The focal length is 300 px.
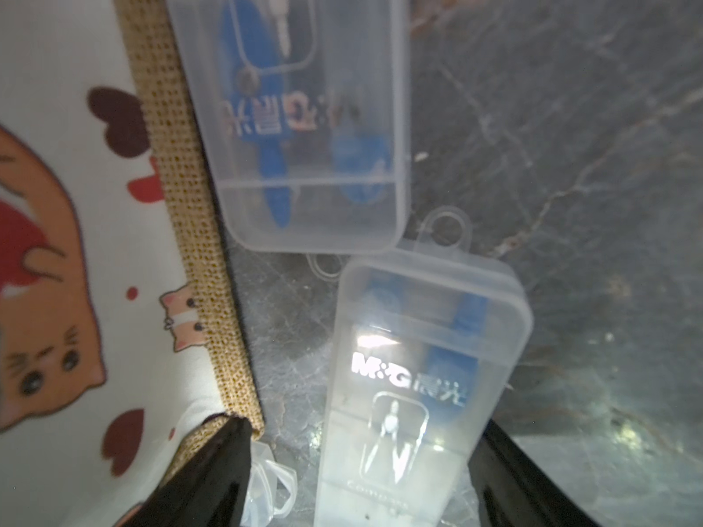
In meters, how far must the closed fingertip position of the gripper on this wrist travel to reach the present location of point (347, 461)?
0.01

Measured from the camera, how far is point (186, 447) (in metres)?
0.11

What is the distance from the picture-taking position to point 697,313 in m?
0.06

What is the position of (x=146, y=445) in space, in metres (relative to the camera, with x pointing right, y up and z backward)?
(-0.058, -0.048, -0.086)

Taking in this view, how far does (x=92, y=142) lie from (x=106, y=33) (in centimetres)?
2.2

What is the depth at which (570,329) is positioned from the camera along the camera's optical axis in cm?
7.3

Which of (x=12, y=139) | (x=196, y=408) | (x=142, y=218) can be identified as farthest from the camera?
(x=196, y=408)

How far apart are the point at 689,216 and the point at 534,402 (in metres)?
0.06

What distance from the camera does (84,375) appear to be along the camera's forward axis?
0.07m

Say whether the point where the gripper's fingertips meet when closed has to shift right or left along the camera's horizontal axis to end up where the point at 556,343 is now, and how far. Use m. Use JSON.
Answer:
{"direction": "right", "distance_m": 0.050}

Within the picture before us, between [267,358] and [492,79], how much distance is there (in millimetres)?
103

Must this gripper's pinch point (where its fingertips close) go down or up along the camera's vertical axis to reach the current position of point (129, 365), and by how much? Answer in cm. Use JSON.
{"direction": "up", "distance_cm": 2.5}

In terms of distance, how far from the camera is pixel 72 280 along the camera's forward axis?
0.212 ft

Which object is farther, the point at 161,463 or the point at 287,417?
the point at 287,417

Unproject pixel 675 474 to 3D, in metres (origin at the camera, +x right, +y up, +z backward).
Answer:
(0.092, -0.056, -0.081)

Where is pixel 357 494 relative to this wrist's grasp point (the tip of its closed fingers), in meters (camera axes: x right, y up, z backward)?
(-0.001, -0.023, -0.005)

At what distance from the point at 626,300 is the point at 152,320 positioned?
4.86 inches

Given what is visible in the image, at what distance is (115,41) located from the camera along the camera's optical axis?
0.07m

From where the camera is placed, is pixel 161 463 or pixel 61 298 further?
pixel 161 463

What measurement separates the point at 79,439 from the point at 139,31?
8.5cm

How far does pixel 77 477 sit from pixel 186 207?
0.206 ft

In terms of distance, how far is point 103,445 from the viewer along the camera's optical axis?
0.07m

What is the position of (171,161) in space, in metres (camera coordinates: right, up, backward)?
(-0.048, 0.025, -0.081)

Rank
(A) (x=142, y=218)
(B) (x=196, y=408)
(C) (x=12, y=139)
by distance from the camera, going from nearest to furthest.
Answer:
1. (C) (x=12, y=139)
2. (A) (x=142, y=218)
3. (B) (x=196, y=408)

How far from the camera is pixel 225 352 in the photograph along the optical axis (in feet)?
0.35

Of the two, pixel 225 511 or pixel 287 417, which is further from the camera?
pixel 287 417

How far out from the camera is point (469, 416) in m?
0.07
